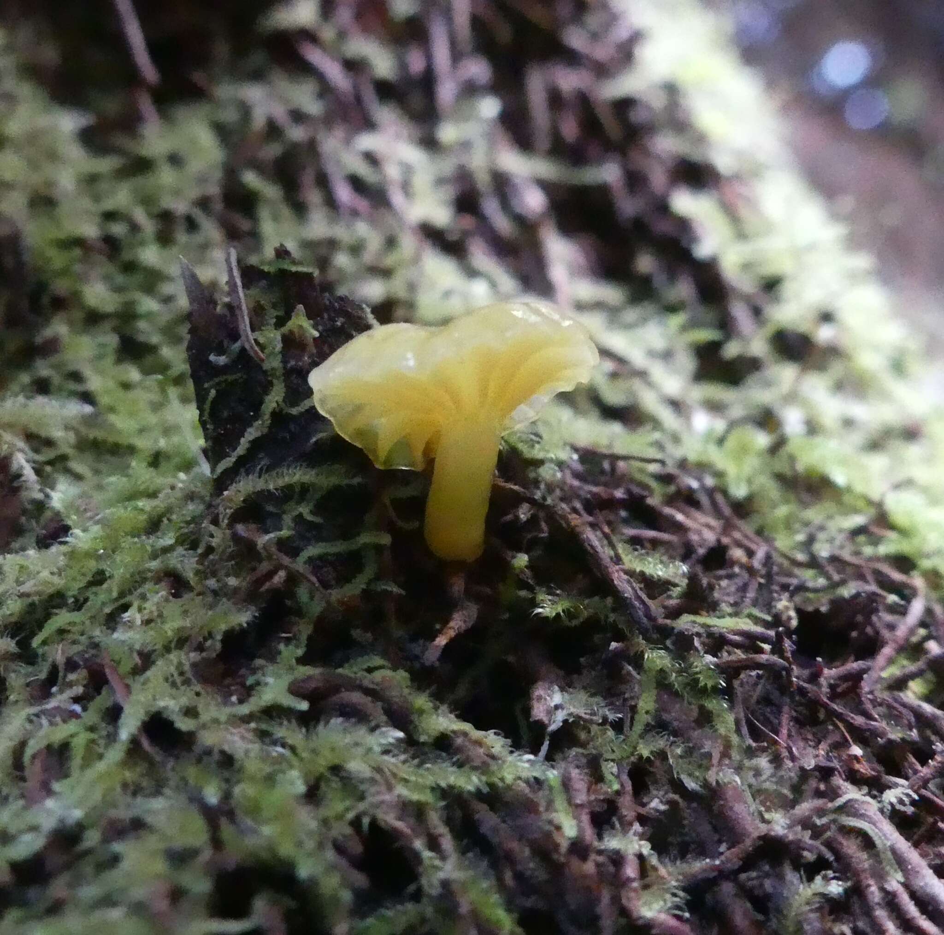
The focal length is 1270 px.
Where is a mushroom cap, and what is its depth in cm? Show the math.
Position in the image: (450, 377)
Edges: (320, 411), (592, 343)
Apparent size = √((592 - 320)² + (411 - 343)²) = 280 px
Actual size ≈ 1.4 cm
Depth = focal length × actual size / apparent size = 1270 × 1.4 / 280 = 6.3 cm
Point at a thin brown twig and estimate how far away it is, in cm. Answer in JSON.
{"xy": [896, 641], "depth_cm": 7.5}
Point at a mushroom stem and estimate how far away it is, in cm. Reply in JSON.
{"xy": [461, 490], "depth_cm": 6.6}
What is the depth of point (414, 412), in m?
0.07
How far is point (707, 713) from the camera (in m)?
0.07
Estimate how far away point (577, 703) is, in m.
0.06
